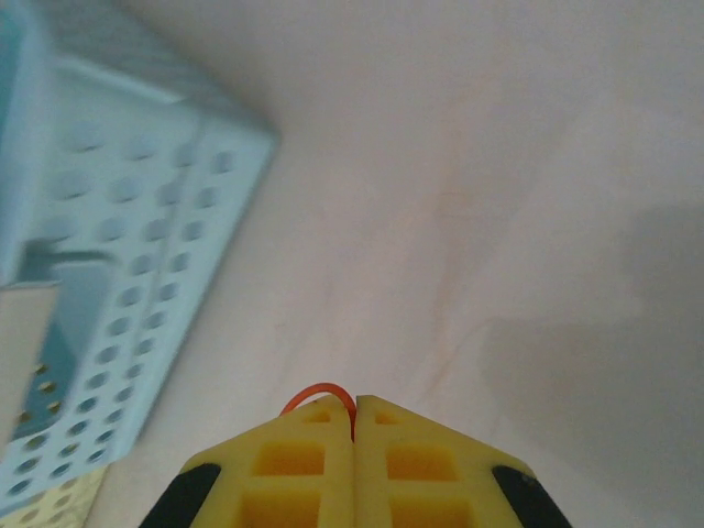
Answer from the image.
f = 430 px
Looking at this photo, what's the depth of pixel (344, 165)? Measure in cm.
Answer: 14.7 cm
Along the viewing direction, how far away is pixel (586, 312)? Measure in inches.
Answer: 4.1 in
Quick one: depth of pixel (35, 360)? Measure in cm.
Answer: 13.3 cm
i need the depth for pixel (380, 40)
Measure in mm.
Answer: 138 mm
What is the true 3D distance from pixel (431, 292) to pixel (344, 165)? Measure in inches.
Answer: 2.1 in
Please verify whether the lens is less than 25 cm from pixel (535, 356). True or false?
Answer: true
